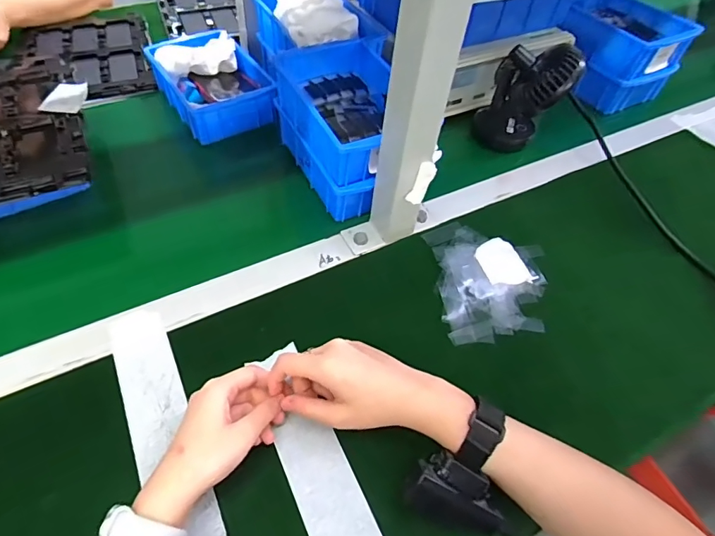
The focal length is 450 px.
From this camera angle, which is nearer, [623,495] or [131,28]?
[623,495]

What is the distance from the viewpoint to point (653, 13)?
79.3cm

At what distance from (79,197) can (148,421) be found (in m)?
0.352

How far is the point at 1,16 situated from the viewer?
724 mm

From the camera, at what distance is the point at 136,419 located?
405mm

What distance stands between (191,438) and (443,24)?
0.366m

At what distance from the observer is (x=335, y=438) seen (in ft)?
1.349

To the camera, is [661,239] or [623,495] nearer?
[623,495]

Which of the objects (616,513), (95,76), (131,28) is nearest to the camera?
(616,513)

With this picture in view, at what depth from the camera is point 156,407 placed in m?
0.414

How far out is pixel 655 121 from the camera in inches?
39.85

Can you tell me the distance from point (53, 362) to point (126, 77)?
51.1 cm

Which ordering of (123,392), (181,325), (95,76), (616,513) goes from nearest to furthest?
(616,513)
(123,392)
(181,325)
(95,76)

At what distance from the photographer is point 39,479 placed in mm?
375

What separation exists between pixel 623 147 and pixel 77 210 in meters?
1.184

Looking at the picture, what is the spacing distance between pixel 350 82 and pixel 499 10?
0.871 feet

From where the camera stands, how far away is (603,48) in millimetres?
771

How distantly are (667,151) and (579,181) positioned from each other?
0.591 m

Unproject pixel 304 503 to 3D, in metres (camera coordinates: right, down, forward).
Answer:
(-0.044, 0.190, 0.380)

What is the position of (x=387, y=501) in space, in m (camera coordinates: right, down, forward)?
(0.022, 0.187, 0.380)

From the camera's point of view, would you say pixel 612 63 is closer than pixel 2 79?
No

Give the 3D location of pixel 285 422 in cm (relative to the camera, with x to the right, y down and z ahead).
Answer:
(-6.6, 13.7, 41.3)

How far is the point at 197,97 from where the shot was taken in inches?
26.15
